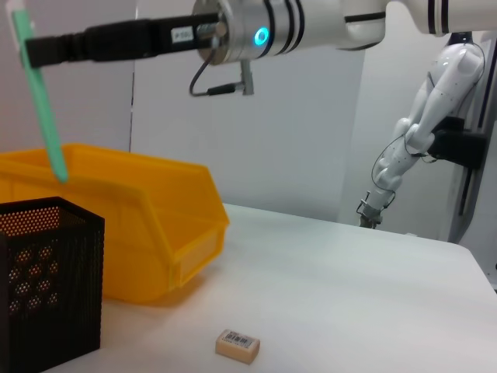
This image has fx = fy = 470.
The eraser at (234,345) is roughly 2.0 cm across.
